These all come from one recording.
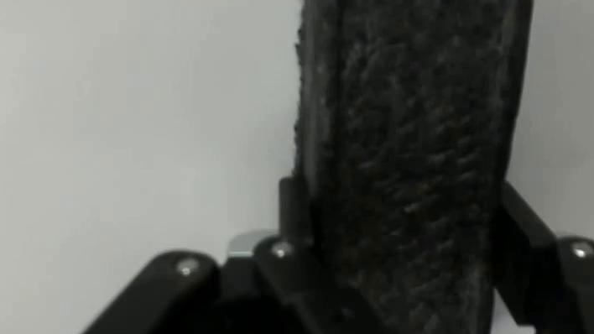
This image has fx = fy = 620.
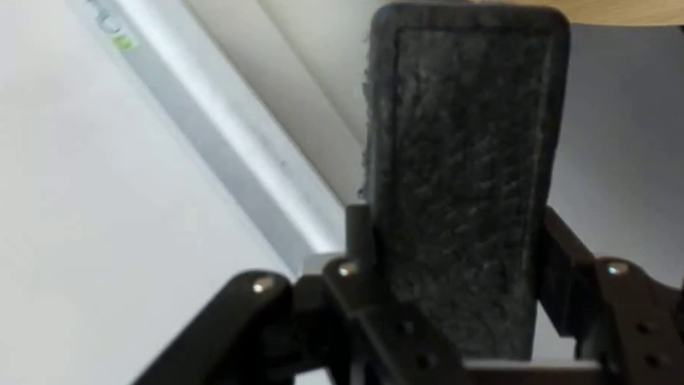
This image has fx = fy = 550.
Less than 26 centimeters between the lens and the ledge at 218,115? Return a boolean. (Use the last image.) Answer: false
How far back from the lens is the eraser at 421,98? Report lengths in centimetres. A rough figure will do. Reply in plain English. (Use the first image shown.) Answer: Roughly 15 centimeters from the viewpoint.
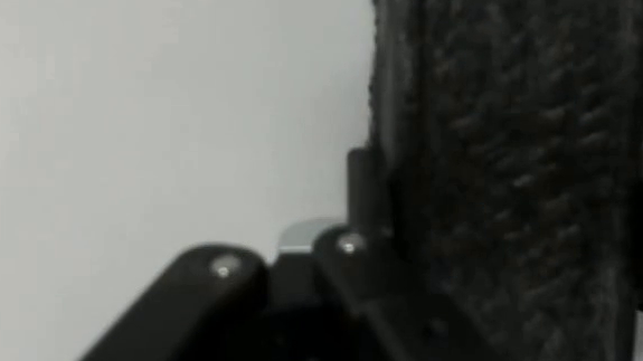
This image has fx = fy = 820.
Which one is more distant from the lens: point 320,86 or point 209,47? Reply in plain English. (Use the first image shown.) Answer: Point 209,47, by depth.
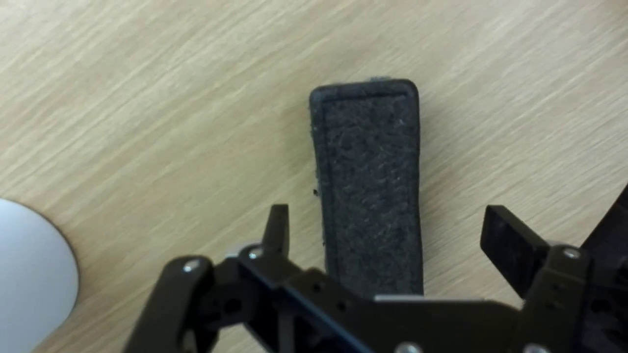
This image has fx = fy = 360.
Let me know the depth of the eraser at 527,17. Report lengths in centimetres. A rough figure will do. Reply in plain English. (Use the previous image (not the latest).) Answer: Maybe 14 centimeters.
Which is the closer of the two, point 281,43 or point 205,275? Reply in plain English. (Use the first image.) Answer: That would be point 205,275.
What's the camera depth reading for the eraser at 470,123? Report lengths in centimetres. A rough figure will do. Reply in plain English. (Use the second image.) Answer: That's 15 centimeters.
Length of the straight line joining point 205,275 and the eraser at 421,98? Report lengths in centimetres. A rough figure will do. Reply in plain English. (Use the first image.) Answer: My estimate is 7 centimeters.
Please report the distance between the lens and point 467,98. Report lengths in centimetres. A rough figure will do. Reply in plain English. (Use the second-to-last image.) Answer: Estimated at 14 centimeters.
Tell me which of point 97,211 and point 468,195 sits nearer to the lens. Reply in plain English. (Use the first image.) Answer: Point 468,195 is nearer.
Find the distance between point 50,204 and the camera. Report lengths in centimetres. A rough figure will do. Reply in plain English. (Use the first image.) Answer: About 19 centimeters.
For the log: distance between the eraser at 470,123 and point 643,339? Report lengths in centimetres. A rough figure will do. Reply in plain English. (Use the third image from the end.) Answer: The distance is about 7 centimeters.
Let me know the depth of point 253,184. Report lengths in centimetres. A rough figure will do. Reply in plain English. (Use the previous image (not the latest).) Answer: That's 19 centimeters.
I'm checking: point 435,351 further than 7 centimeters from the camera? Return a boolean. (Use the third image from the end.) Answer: true
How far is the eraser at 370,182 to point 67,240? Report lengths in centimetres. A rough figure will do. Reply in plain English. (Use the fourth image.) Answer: The distance is about 18 centimeters.
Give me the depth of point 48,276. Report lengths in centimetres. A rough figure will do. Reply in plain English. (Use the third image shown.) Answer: Its depth is about 20 centimeters.
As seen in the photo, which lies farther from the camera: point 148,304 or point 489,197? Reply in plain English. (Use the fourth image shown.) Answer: Point 489,197 is further.
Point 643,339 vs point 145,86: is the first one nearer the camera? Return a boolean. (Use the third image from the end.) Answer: true
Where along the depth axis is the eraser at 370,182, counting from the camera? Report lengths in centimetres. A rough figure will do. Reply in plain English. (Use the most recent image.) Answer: About 17 centimeters.
